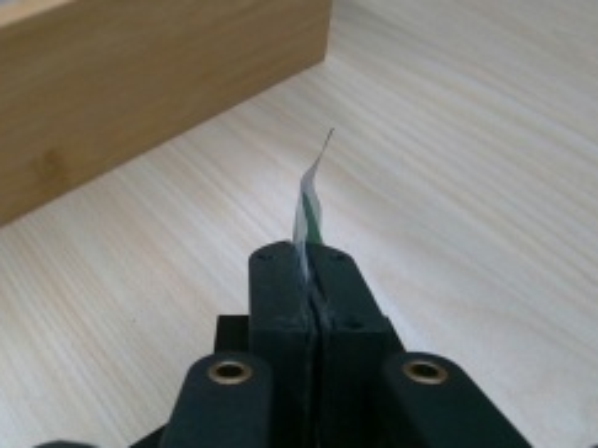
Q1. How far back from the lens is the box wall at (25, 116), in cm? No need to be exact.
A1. 18 cm

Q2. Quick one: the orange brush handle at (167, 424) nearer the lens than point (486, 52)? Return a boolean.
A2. Orange brush handle not visible

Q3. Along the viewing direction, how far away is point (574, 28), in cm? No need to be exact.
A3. 31 cm

